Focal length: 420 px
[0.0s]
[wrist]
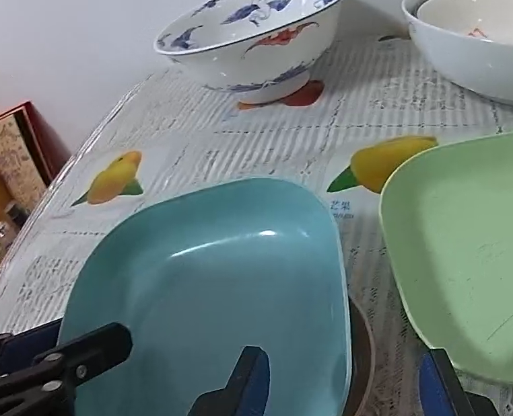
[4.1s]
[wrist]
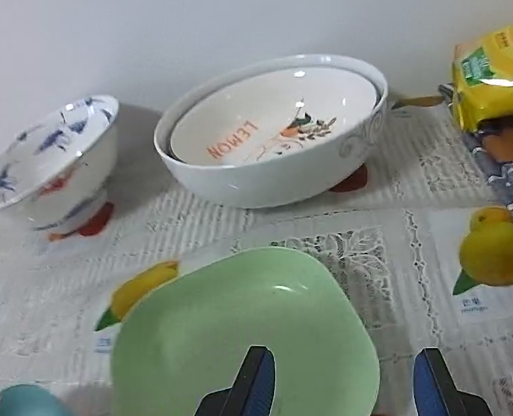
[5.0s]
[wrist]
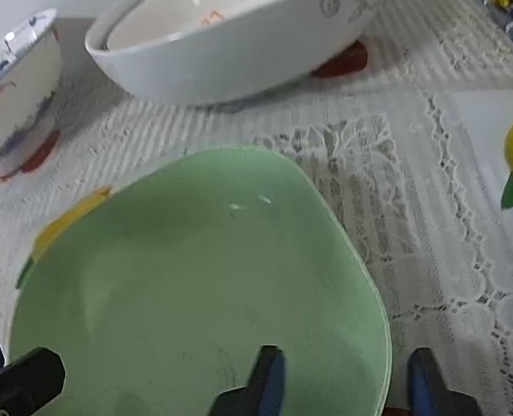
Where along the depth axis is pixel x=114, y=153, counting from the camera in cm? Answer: Approx. 26.0 cm.
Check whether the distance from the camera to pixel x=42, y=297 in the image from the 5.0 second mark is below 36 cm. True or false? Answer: True.
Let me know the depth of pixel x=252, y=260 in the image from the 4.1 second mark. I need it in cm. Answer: Approx. 26.2 cm.
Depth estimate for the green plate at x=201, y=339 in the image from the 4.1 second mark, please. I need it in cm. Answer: Approx. 25.5 cm.
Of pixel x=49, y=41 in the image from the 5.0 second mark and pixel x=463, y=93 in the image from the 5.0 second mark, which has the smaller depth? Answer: Pixel x=463, y=93 in the image from the 5.0 second mark.
